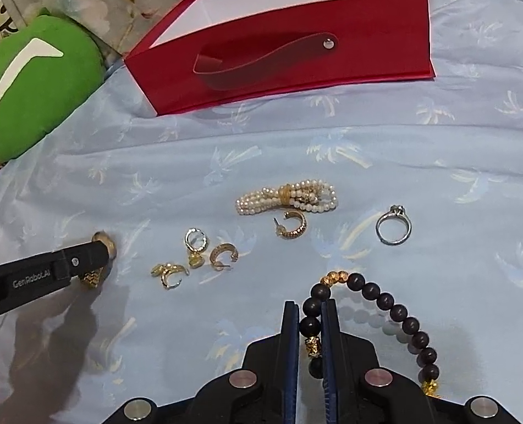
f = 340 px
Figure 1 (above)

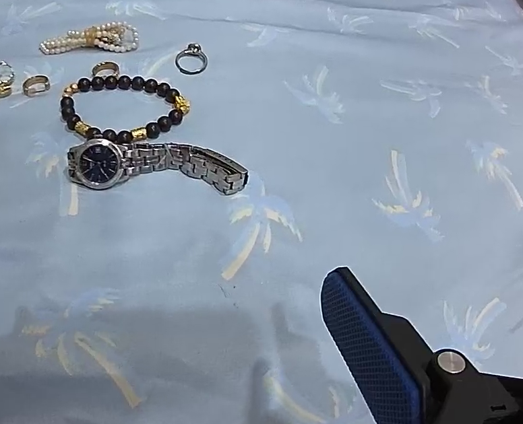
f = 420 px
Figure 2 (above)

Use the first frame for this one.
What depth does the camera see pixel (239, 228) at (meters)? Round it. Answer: Seen from the camera, pixel (239, 228) lies at a depth of 0.22m.
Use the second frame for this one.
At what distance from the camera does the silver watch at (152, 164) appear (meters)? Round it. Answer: The depth of the silver watch at (152, 164) is 0.20m.
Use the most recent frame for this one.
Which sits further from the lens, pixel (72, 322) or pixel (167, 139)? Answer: As for pixel (167, 139) and pixel (72, 322), the farther away is pixel (167, 139).
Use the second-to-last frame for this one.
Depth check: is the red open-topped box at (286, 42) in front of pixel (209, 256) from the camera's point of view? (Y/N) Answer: N
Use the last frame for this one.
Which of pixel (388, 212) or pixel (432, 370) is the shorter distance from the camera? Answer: When pixel (388, 212) and pixel (432, 370) are compared by distance to the camera, the closer is pixel (432, 370).
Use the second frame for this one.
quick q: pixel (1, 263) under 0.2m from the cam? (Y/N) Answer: Y
